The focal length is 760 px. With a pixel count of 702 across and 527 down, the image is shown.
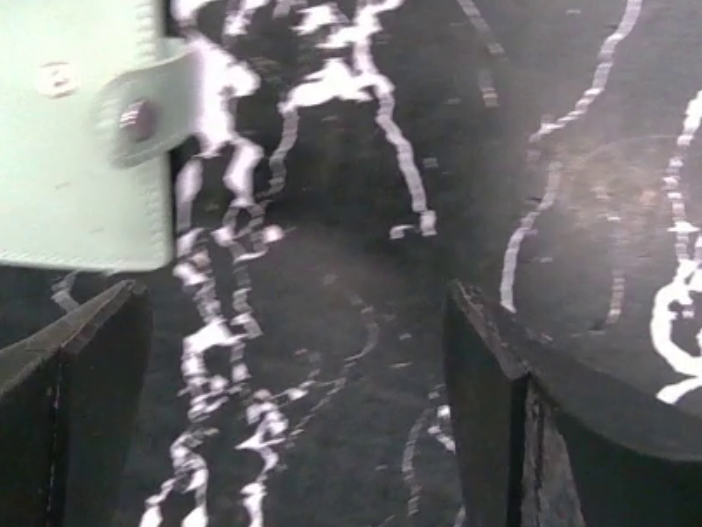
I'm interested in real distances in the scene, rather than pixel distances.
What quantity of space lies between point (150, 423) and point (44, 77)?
0.362ft

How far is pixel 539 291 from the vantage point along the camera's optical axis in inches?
8.10

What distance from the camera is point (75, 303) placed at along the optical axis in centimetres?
22.4

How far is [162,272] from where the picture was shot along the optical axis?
216mm

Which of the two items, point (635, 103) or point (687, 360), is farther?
point (687, 360)

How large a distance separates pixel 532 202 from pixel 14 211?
0.144 m

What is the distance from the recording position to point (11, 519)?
83 mm

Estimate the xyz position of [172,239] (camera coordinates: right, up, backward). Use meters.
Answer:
(-0.050, 0.007, -0.211)

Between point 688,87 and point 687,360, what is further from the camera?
point 687,360

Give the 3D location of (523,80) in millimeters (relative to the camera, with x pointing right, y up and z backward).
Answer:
(42, 45, -183)

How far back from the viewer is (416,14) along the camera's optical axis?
0.179 metres

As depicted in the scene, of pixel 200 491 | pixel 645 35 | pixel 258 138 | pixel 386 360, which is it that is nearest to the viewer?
pixel 645 35

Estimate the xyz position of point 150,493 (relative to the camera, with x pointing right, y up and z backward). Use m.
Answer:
(-0.066, -0.075, -0.250)

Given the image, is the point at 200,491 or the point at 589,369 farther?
the point at 200,491

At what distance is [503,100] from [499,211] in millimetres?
29

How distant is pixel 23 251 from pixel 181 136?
0.062 metres

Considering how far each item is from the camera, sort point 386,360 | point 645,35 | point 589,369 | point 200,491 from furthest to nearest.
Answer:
point 200,491 → point 386,360 → point 645,35 → point 589,369

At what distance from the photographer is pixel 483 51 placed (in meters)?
0.181

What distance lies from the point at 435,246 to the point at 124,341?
98 mm

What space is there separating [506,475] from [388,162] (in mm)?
110

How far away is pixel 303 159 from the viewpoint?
0.197 metres

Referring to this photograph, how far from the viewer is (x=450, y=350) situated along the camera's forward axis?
0.460 feet

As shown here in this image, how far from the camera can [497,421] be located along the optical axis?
10.3 cm
